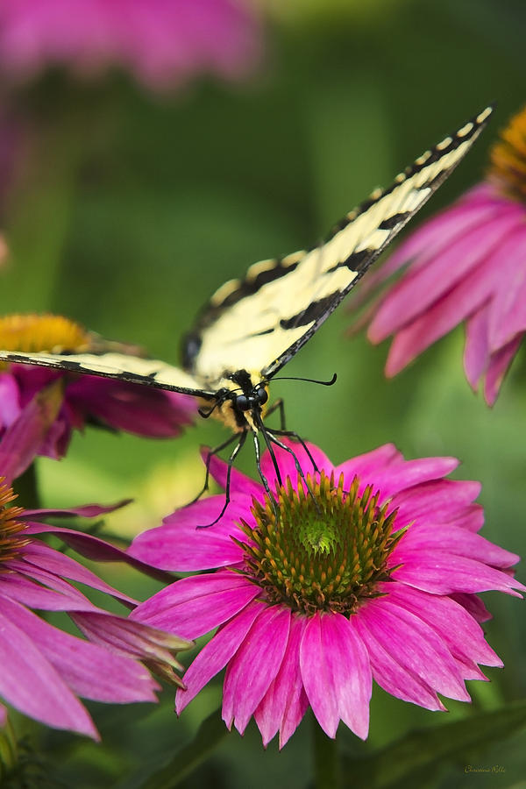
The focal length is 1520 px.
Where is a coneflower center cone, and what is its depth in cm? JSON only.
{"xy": [320, 545], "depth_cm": 29.6}
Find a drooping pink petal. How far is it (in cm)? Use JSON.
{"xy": [284, 693], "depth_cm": 27.2}
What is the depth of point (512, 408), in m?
0.44
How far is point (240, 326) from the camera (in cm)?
40.4
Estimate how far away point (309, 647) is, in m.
0.27
